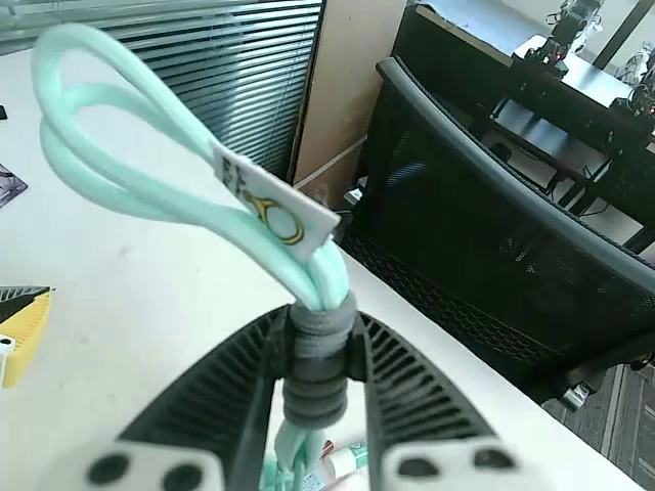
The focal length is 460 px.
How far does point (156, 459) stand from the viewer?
0.074 meters

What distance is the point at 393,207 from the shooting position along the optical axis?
68.5cm

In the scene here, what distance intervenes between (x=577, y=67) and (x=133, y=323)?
1.212 m

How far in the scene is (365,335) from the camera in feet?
0.401

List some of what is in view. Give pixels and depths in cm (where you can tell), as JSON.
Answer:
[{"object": "black mesh chair", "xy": [491, 234]}, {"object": "small white tag", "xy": [273, 202], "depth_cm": 10.9}]

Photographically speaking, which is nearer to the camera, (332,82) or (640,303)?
(640,303)

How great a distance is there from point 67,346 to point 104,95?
14.03 inches

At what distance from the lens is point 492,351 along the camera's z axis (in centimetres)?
71.1

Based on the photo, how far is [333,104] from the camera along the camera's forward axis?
1.254 meters

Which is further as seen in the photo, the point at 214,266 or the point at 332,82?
the point at 332,82

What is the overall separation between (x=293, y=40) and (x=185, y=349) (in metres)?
0.907

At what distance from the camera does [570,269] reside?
1.676ft

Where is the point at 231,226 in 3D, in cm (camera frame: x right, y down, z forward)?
(-2.6, -0.5, 11.5)

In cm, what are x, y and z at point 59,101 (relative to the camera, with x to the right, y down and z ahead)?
(-6.9, -3.6, 11.5)

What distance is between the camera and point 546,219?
1.538ft

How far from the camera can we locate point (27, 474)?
1.090 feet

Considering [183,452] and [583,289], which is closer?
[183,452]

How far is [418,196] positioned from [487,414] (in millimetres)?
282
